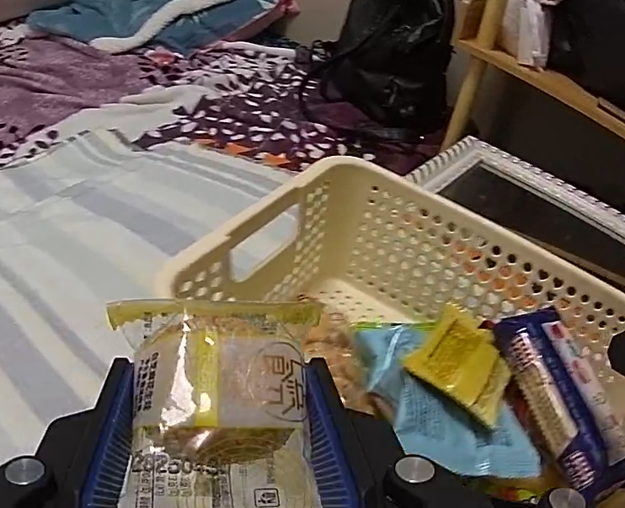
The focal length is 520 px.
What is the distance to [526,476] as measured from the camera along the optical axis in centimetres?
20.7

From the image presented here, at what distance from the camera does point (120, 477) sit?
88 mm

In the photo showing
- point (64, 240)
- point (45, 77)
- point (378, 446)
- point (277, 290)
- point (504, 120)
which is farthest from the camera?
point (504, 120)

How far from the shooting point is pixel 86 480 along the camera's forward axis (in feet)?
0.236

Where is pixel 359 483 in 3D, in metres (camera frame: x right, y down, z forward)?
(0.009, 0.037, 0.079)

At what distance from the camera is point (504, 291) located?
0.339m

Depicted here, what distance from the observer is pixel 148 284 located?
1.270 feet

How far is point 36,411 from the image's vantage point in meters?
0.281

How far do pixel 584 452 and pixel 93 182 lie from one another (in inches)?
20.27

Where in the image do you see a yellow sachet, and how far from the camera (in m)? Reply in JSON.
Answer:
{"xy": [456, 366], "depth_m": 0.236}

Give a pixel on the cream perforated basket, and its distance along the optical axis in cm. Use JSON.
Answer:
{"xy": [397, 231], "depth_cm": 36.9}

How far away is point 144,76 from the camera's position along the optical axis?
2.949 feet

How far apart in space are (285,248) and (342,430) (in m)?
0.248

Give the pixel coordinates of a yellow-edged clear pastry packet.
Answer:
[216, 425]

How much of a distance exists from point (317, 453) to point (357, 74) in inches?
34.31

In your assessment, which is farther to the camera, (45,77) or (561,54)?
(45,77)

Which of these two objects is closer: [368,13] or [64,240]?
[64,240]

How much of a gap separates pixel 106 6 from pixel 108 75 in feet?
1.082

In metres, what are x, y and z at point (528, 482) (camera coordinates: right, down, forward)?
(0.116, 0.115, 0.234)

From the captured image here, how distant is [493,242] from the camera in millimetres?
330
